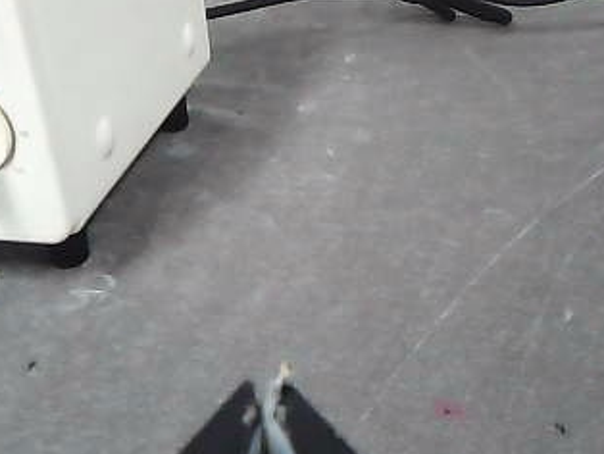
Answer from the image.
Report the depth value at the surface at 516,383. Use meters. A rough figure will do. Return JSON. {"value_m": 0.31}
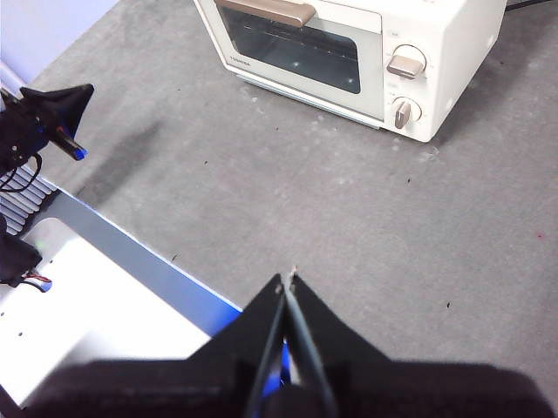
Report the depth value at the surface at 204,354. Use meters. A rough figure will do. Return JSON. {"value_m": 0.08}
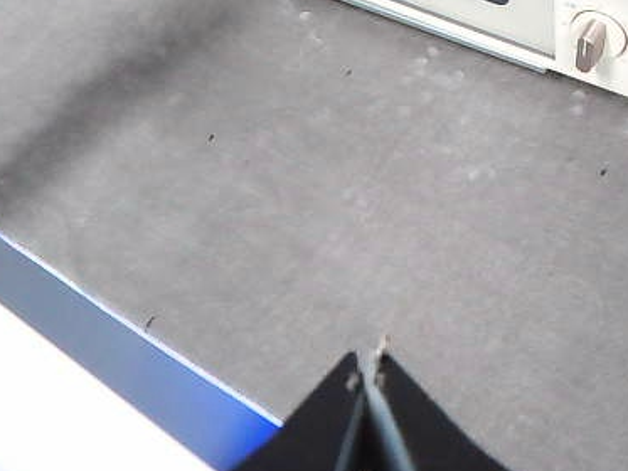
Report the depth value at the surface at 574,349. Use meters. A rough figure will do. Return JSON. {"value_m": 0.45}
